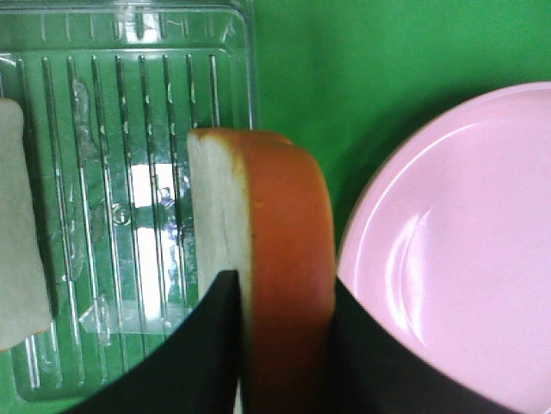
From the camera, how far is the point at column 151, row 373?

0.070 m

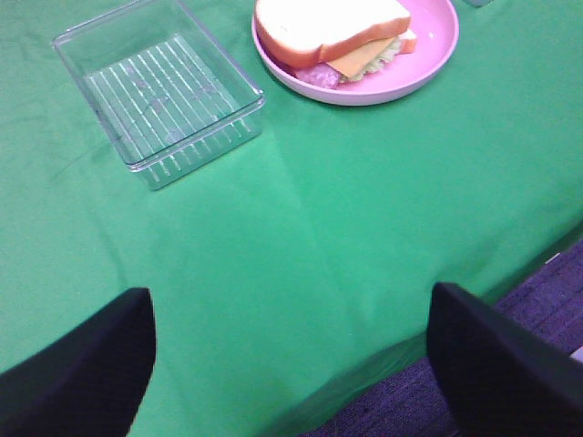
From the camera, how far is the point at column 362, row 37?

0.430 m

